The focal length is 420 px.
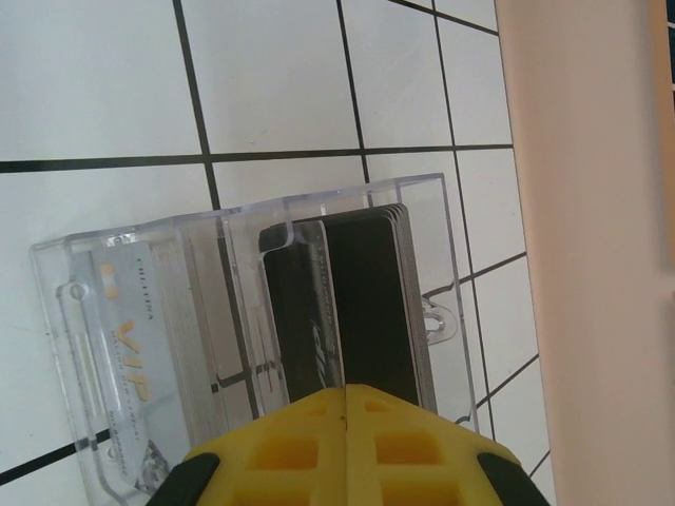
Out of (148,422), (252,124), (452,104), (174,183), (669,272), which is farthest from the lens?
(669,272)

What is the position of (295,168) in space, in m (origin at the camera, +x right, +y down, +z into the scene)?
(-0.021, -0.046, 0.215)

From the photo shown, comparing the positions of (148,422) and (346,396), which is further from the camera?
(148,422)

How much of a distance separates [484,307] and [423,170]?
0.412 ft

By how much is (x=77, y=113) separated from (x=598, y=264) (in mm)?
406

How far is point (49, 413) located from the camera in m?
0.142

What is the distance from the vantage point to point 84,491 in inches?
5.82

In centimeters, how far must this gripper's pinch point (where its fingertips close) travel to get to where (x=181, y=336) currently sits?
5.7

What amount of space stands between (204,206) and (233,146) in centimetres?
3.2

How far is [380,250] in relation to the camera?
114 mm

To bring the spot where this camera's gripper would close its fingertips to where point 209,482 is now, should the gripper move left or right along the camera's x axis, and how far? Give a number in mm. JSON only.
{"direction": "left", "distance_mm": 20}

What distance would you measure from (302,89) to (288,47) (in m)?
0.021

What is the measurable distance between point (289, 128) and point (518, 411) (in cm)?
31.4

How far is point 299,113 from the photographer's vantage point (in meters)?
0.218

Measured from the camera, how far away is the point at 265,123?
204 millimetres

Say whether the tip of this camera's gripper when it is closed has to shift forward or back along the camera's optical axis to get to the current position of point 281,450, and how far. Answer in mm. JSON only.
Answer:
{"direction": "back", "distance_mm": 22}

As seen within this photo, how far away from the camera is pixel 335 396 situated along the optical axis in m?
0.084

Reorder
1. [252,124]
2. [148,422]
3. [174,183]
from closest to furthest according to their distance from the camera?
[148,422] → [174,183] → [252,124]

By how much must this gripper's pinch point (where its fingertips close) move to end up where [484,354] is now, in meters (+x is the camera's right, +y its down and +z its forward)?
(0.116, 0.043, 0.239)

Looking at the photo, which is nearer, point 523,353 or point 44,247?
point 44,247

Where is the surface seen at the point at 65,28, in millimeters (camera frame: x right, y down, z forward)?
(-98, -83, 149)

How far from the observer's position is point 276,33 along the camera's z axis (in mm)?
210

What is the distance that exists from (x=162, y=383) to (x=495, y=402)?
29.4 centimetres

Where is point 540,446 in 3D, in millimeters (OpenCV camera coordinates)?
(194, 180, 393)

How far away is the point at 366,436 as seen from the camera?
0.225 feet

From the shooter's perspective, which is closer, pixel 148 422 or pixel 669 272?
pixel 148 422

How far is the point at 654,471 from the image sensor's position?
0.375m
